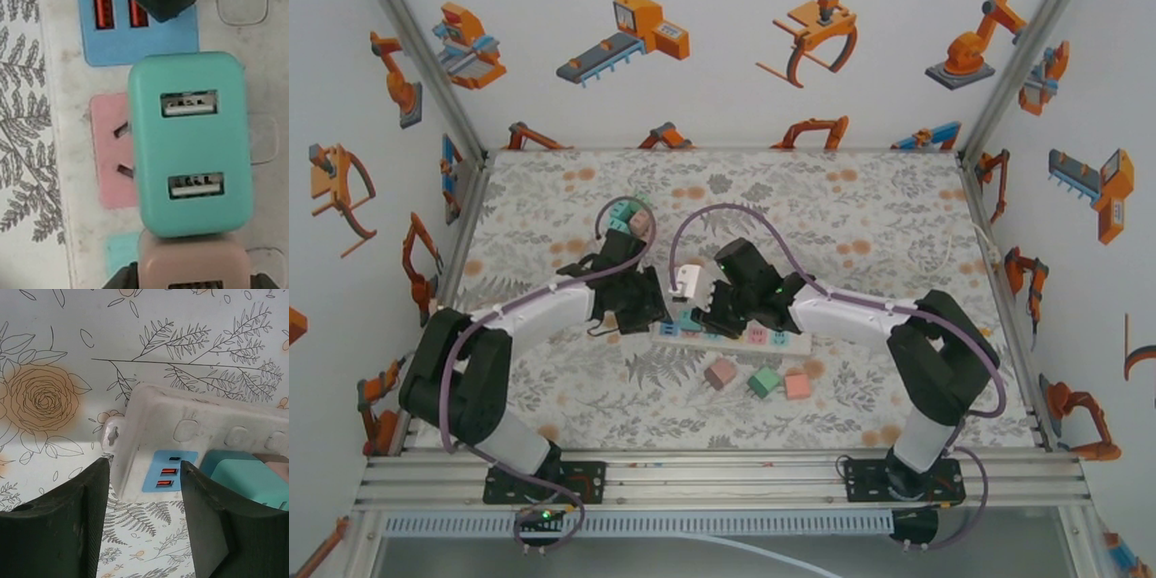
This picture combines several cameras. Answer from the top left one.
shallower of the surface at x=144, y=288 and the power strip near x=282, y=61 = surface at x=144, y=288
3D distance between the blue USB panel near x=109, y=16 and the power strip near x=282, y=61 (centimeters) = 5.3
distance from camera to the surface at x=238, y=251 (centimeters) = 12.1
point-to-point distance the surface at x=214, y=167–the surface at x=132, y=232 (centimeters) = 5.3
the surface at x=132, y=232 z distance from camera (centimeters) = 16.5
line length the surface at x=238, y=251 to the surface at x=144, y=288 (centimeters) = 2.3
